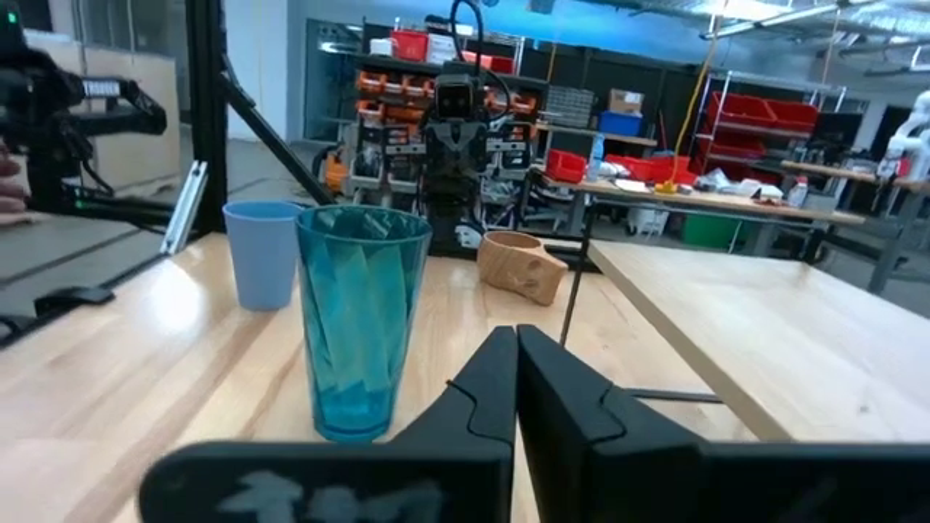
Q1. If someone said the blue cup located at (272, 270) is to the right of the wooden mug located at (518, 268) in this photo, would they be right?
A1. no

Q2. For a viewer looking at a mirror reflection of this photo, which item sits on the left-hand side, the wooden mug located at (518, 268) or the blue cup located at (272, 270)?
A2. the wooden mug

